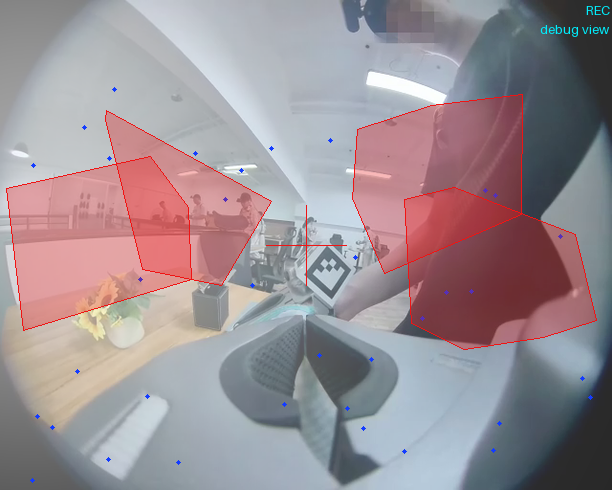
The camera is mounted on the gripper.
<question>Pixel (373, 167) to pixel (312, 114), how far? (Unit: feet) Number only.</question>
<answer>7.0</answer>
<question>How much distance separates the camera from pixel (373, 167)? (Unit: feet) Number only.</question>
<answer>10.9</answer>
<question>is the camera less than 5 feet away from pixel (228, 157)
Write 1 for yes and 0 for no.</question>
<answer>0</answer>
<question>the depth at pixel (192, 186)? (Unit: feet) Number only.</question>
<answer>14.4</answer>
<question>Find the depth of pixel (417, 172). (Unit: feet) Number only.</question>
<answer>9.5</answer>
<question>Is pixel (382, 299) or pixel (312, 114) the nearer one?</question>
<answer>pixel (382, 299)</answer>
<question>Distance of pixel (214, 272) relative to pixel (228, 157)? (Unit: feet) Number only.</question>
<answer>13.8</answer>
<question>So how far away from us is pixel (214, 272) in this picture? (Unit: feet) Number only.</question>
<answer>3.2</answer>
